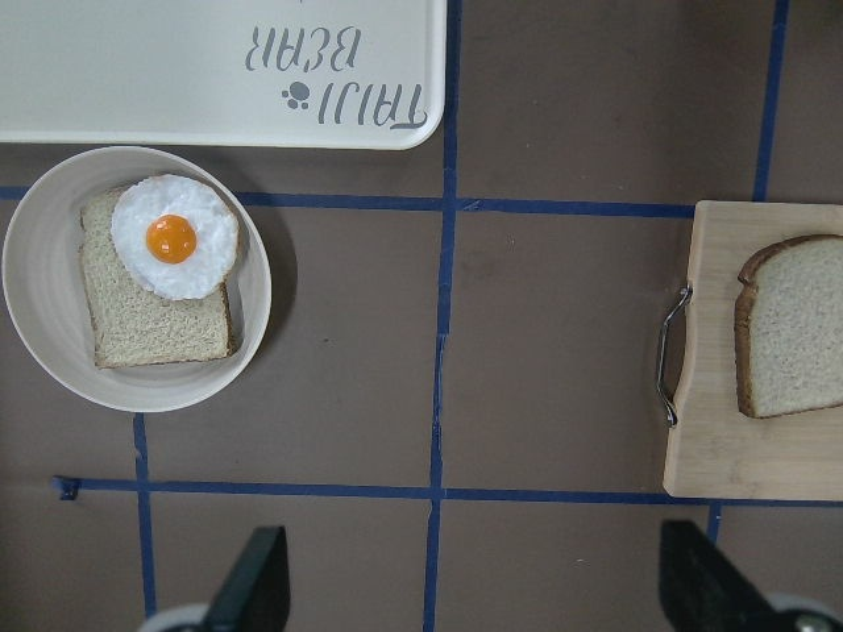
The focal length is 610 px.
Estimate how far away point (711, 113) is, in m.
0.46
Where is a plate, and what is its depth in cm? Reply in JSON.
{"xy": [42, 270], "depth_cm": 46.4}
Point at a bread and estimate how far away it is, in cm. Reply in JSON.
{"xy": [788, 306], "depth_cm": 45.6}
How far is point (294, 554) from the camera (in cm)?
52.2
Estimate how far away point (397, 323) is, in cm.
48.4
